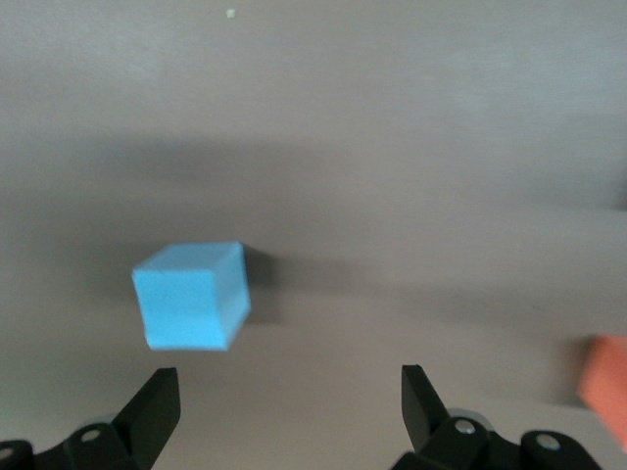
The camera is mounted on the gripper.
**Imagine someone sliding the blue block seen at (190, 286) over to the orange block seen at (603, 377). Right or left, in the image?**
right

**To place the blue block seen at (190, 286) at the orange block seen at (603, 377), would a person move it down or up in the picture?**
down

